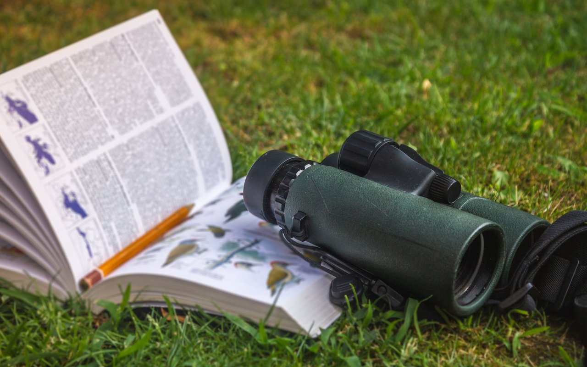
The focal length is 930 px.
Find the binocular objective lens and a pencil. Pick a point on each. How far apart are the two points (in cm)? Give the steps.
Binocular objective lens: at (475, 268), depth ≈ 45.5 cm
Pencil: at (134, 248), depth ≈ 53.5 cm
Offset across the image ≈ 18.1 cm
Depth offset = 53.5 - 45.5 = 8.0 cm
Total distance = √(offset across the image² + depth offset²) = √(18.1² + 8.0²) = 19.8 cm
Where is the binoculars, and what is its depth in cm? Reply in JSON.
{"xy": [394, 219], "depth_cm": 44.0}
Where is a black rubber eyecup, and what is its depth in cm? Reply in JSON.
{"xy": [264, 182], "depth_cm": 48.6}
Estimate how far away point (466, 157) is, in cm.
60.3
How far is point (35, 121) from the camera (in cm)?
51.7
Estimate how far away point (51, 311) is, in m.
0.511
